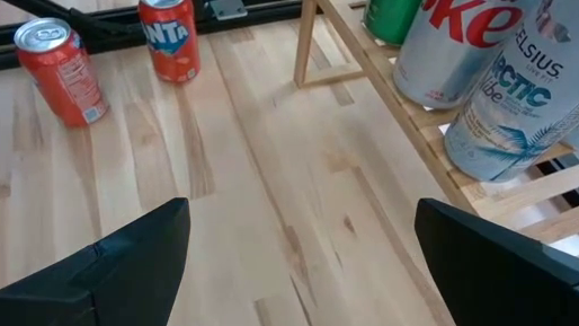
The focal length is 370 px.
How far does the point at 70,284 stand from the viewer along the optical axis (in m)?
0.06

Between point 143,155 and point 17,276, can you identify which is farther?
point 143,155

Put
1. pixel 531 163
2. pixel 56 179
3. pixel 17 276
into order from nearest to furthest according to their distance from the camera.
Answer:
pixel 531 163
pixel 17 276
pixel 56 179

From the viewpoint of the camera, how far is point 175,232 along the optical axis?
91 mm

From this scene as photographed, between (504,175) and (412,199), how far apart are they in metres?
0.20

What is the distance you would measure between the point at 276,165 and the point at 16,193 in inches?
11.61

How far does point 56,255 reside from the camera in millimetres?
364

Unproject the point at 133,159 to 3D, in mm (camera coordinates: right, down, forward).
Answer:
(-188, -4, 434)

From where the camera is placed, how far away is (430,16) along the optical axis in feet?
0.79

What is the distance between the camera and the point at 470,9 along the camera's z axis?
8.55 inches

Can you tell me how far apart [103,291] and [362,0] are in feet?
1.23

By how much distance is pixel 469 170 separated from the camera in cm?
25.4

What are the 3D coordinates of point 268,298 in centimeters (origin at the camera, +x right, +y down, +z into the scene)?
(-2.1, 13.3, 36.4)

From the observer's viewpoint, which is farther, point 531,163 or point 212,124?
point 212,124

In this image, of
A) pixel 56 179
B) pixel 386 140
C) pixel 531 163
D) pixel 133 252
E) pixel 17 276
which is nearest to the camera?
pixel 133 252

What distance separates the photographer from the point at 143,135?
0.45 m

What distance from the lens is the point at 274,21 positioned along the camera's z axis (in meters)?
0.60

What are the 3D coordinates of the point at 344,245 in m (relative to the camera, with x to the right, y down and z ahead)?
(0.059, 0.089, 0.401)

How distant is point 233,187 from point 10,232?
0.24 meters

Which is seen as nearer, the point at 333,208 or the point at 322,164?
the point at 333,208

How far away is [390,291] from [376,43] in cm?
24.5

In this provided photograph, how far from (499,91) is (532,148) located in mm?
41

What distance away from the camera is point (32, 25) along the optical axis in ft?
1.21
